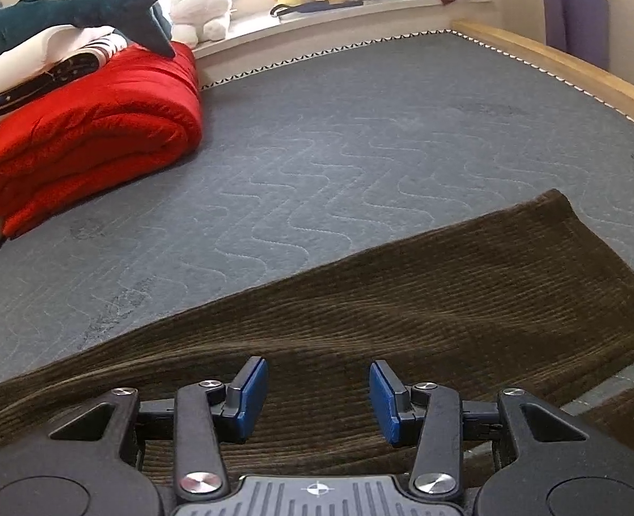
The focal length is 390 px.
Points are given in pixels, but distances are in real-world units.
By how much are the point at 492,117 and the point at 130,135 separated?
2.244 feet

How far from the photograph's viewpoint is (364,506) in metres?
0.051

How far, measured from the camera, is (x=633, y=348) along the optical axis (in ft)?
0.839

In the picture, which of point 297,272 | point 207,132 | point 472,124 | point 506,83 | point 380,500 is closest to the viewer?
point 380,500

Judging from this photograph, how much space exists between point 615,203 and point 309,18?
1.057 m

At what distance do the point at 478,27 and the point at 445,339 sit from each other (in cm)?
113.5

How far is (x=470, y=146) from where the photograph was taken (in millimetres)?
570

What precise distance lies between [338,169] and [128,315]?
0.370 m

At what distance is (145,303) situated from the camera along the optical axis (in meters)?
0.474

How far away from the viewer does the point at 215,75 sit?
1162 millimetres

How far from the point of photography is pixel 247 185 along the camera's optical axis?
62.9cm

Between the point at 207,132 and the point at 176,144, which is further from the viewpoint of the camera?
the point at 207,132

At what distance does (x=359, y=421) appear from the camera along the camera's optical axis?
287 millimetres

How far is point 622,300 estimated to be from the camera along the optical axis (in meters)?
0.295

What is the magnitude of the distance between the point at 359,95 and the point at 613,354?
0.729 meters

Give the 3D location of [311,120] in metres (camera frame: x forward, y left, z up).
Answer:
(0.773, 0.012, 0.280)

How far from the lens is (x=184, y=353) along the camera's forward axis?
35.2 cm

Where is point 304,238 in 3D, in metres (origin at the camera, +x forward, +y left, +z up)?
(0.491, 0.016, 0.024)

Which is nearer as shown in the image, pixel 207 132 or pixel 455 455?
pixel 455 455

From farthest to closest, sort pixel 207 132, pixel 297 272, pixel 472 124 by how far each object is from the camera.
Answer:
pixel 207 132 → pixel 472 124 → pixel 297 272

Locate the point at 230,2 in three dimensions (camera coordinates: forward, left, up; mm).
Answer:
(1119, 292, 867)

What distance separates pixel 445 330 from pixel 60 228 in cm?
78.7

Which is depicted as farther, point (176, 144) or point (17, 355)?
point (176, 144)
